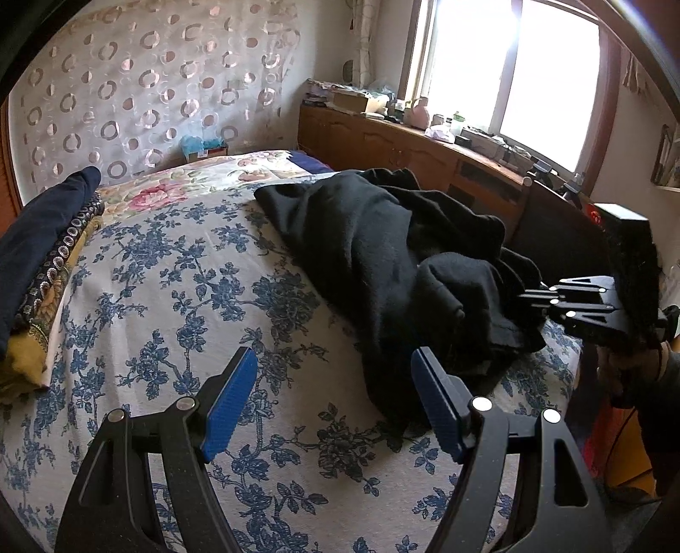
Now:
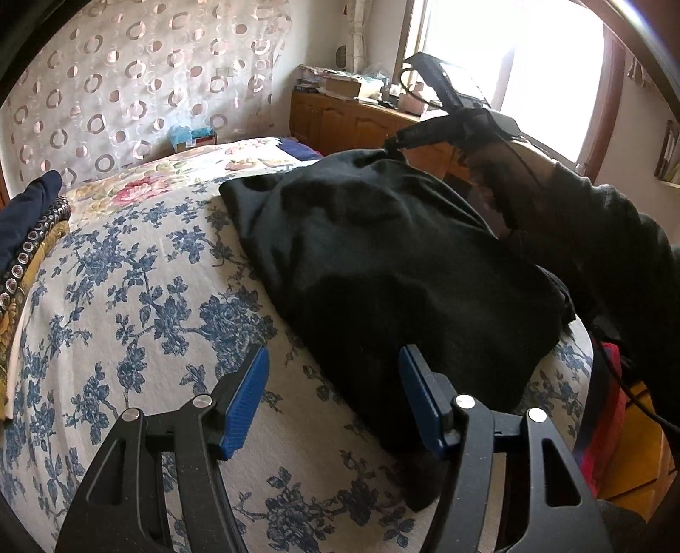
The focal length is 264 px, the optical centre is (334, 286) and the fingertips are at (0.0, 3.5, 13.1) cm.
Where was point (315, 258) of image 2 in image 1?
[345, 253]
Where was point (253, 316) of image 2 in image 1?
[299, 292]
